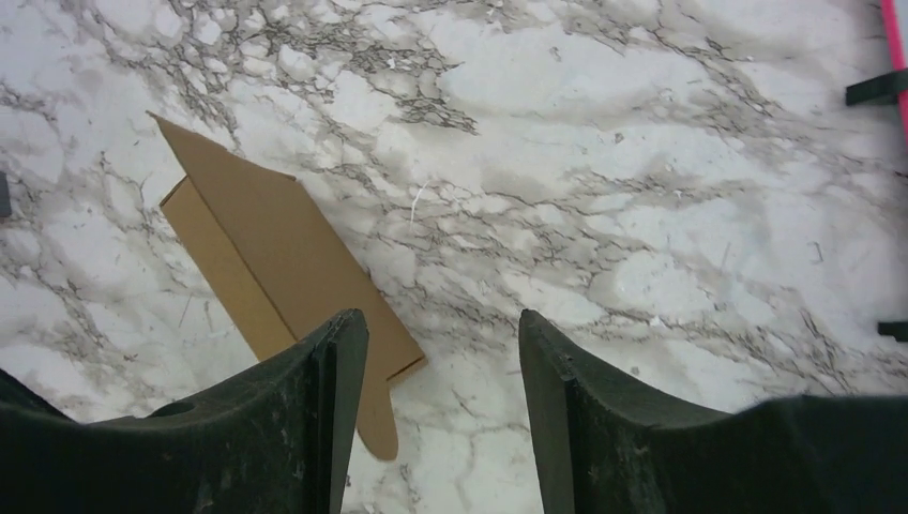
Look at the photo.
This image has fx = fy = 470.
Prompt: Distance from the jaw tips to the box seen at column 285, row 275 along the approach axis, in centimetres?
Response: 7.4

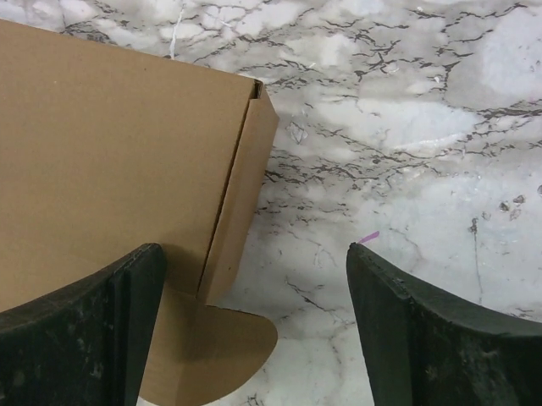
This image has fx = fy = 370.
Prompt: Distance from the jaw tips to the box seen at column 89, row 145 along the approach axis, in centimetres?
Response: 3.7

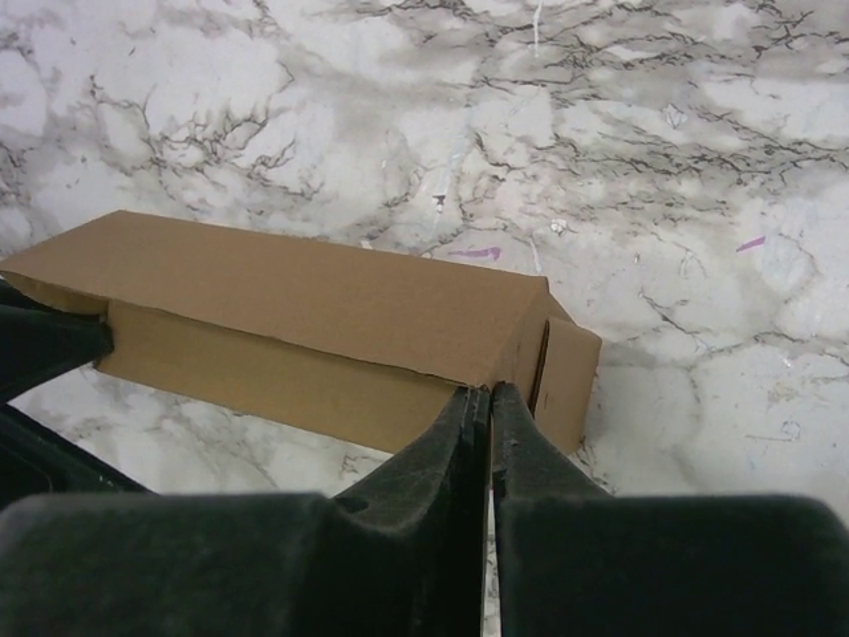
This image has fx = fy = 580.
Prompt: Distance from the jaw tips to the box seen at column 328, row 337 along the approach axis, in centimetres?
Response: 1.8

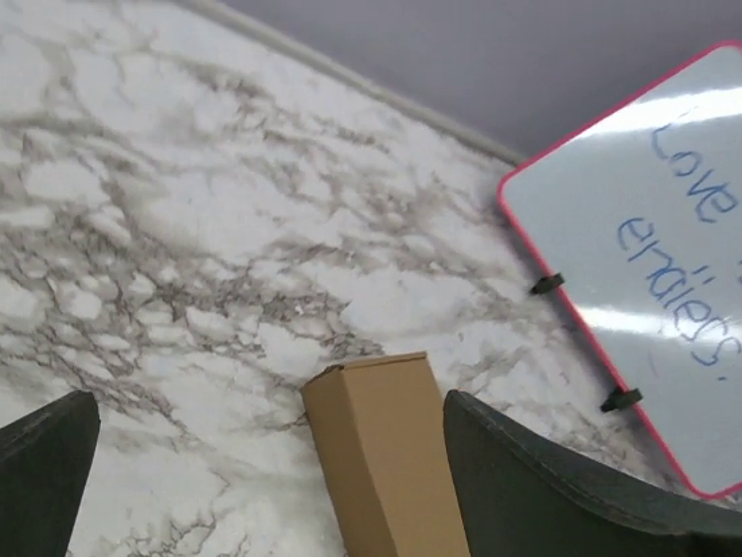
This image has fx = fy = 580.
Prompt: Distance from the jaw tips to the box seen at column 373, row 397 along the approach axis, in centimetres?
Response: 14.9

